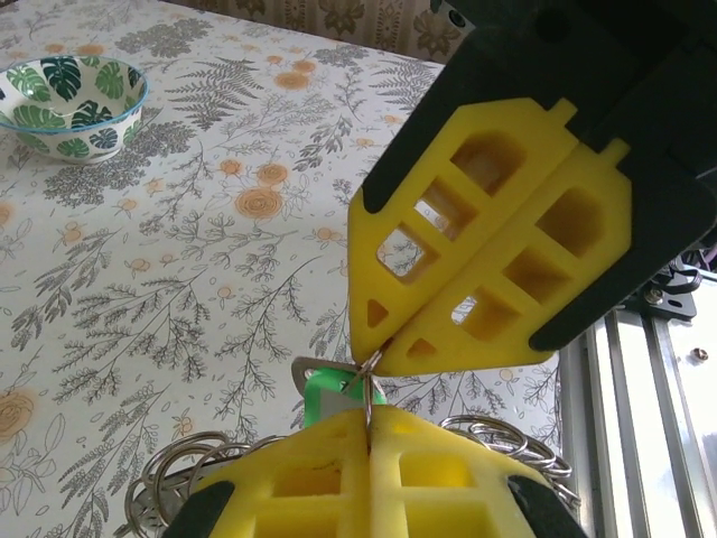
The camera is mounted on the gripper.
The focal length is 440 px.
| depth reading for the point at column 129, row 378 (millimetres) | 262 |
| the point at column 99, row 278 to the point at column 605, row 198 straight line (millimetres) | 325 |
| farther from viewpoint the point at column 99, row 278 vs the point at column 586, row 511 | point at column 99, row 278 |
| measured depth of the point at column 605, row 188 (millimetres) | 74 |
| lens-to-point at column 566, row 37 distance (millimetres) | 71 |
